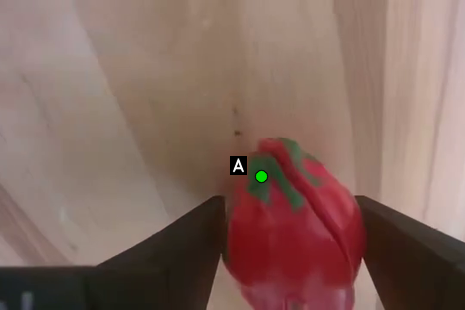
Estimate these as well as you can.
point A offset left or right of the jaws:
left 12 mm
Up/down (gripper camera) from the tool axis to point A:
up
